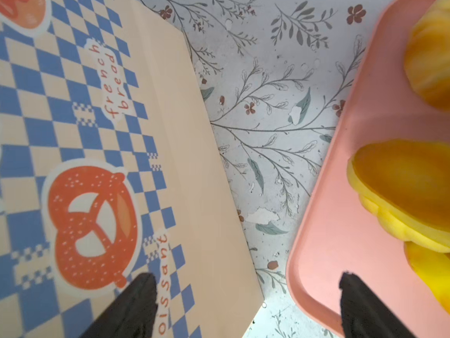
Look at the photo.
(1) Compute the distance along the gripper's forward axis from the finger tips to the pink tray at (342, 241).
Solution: Around 4.0 in to go.
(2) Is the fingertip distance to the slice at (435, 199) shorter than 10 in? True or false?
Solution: true
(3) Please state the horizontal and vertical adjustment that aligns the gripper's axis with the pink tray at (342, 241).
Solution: It's 3.3 in right and 3.3 in down.
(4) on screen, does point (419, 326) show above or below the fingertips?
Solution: Point (419, 326) appears below the fingertips in the image.
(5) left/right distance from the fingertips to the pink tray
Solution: Roughly 3.3 in right for the pink tray.
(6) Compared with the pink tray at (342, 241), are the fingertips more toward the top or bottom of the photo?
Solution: The fingertips are closer to the bottom edge than the pink tray at (342, 241).
